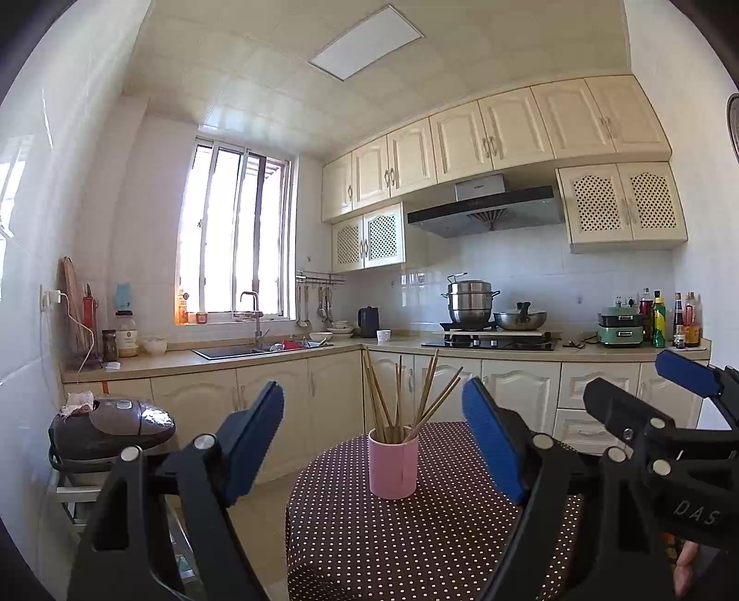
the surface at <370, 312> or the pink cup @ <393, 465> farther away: The surface at <370, 312>.
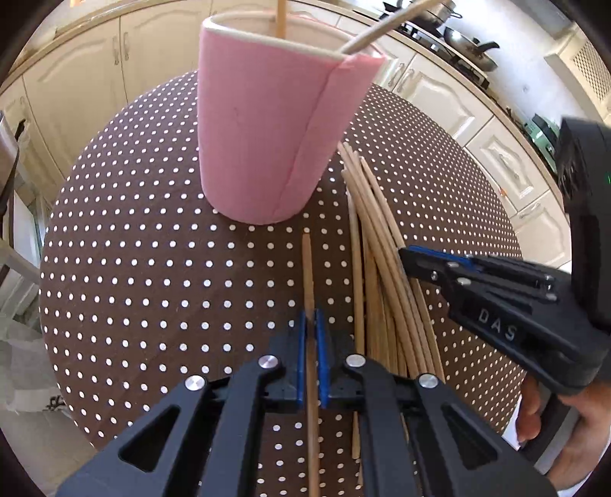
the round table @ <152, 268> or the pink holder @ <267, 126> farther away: The round table.
